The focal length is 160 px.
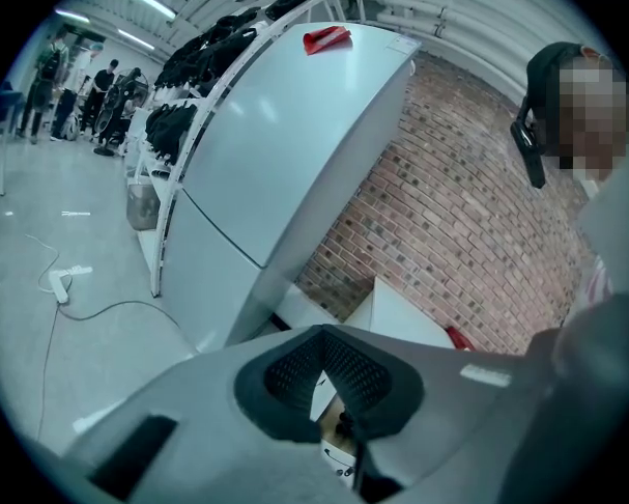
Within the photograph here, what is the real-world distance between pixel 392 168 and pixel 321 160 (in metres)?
0.697

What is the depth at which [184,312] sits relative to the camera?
1.882ft

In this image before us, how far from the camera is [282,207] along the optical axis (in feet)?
1.181

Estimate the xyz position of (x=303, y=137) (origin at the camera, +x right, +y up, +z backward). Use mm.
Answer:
(-28, 272, -322)

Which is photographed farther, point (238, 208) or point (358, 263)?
point (358, 263)

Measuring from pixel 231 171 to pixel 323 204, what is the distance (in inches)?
11.86

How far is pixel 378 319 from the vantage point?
399mm

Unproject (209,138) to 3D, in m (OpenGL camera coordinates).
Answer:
(-0.372, 0.400, -0.421)

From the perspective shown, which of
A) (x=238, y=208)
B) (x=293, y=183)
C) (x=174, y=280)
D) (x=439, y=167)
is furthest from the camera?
(x=439, y=167)

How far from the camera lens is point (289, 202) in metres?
0.353

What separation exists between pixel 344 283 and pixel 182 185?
964mm

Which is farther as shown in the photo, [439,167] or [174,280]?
[439,167]

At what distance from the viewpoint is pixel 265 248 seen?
1.271 feet

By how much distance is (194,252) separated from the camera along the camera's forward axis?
48.7 centimetres

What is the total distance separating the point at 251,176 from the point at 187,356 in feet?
2.852

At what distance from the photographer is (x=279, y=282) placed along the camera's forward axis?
67.0 cm

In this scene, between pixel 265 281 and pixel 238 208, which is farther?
pixel 265 281

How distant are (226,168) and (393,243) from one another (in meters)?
0.853

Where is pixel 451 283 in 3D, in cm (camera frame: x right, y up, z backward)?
(79.1, -18.5, -72.1)

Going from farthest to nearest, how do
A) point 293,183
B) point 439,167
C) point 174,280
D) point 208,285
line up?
1. point 439,167
2. point 174,280
3. point 208,285
4. point 293,183

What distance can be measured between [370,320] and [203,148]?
80.5 centimetres

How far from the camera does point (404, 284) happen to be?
822 mm

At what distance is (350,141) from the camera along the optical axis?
1.096 ft
